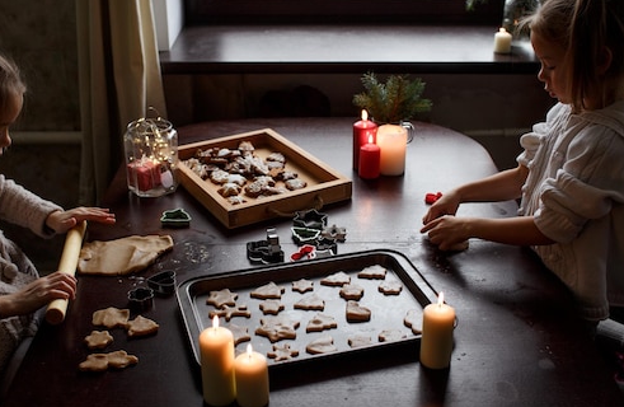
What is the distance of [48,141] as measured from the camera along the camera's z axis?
8.24 feet

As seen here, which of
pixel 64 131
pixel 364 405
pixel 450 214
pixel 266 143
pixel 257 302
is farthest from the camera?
pixel 64 131

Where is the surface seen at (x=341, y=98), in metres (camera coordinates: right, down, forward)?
(0.10, -0.36, 2.53)

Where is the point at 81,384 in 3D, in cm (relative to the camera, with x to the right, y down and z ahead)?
(-37, 29, 117)

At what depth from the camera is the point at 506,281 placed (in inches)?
57.5

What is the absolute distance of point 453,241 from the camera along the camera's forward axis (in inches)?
61.2

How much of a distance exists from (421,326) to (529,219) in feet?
1.21

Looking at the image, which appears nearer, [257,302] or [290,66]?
[257,302]

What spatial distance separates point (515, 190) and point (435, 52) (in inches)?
33.0

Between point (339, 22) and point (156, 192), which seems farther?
point (339, 22)

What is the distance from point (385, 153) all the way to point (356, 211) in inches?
8.9

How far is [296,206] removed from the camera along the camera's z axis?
1714 millimetres

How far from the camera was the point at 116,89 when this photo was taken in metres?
2.23

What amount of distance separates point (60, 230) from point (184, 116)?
3.14 ft

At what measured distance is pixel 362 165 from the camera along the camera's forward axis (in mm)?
1859

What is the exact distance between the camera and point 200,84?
249 centimetres

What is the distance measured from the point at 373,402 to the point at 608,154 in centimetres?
70

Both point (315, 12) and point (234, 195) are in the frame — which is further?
point (315, 12)

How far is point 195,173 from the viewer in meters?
1.83

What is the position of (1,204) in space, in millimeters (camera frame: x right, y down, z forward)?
(-714, 1, 1673)

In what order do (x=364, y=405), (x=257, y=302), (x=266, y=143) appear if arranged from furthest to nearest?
(x=266, y=143)
(x=257, y=302)
(x=364, y=405)

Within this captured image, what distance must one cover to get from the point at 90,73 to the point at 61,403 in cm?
133

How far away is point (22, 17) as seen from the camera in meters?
2.36
